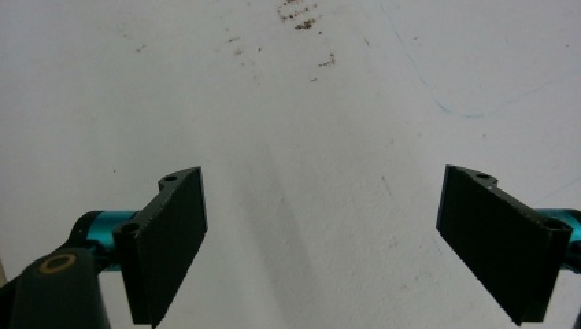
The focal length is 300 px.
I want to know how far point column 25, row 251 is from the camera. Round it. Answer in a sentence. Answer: It's 0.18 meters away.
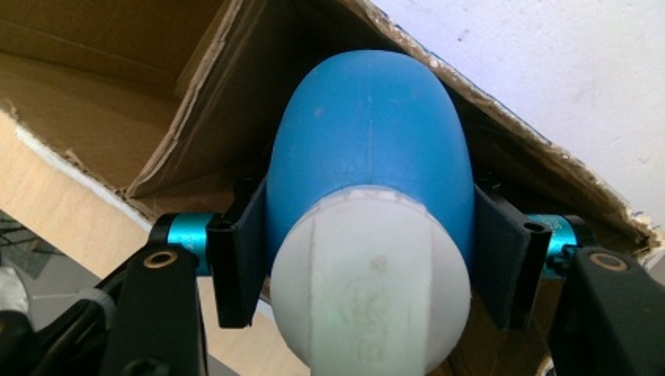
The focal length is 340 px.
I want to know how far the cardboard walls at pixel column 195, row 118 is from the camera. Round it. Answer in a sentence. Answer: It's 0.12 meters away.
